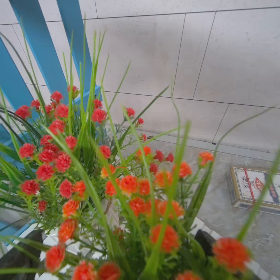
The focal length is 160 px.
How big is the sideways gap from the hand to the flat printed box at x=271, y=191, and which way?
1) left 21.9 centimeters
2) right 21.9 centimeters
2
